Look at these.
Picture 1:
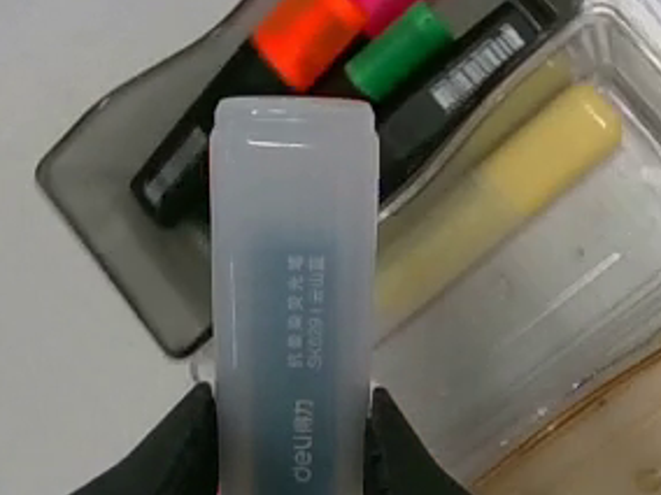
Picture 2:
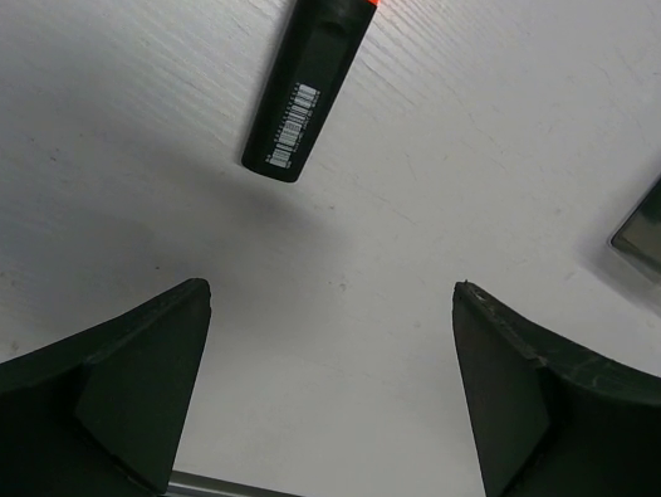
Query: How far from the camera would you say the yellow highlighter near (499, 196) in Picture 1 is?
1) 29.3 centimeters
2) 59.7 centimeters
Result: 1
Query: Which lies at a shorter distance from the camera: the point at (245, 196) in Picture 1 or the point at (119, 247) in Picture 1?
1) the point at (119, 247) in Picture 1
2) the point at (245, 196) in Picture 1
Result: 2
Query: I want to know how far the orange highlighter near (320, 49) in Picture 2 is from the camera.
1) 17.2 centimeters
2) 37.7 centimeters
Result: 1
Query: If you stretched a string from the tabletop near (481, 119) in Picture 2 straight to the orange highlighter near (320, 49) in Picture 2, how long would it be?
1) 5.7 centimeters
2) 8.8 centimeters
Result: 2
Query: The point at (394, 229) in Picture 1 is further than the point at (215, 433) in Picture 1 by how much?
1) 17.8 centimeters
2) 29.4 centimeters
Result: 1
